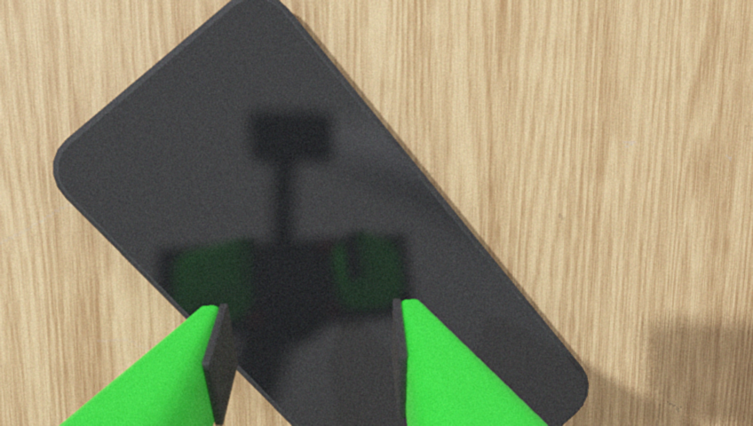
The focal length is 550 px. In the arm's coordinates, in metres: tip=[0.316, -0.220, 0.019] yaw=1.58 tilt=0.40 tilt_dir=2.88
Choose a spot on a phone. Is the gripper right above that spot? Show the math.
Phone: pixel (297, 224)
Where the gripper would land: (308, 284)
Gap right in the picture ≈ -0.002 m
Gap up in the picture ≈ 0.017 m
Picture right, in the arm's axes = (cos(yaw), sin(yaw)) = (cos(1.58), sin(1.58)) = (-0.009, 1.000)
Picture up, in the arm's axes = (-sin(yaw), cos(yaw)) = (-1.000, -0.009)
Move = gap right · picture right + gap up · picture up = -0.002 · (-0.009, 1.000) + 0.017 · (-1.000, -0.009) = (-0.017, -0.002) m
Target = tip + move = (0.316, -0.220) + (-0.017, -0.002) = (0.299, -0.222) m
Length of the move = √((-0.017)² + (-0.002)²) = 0.017 m
Lined up (within 0.02 m)? 0.017 < 0.02, so yes
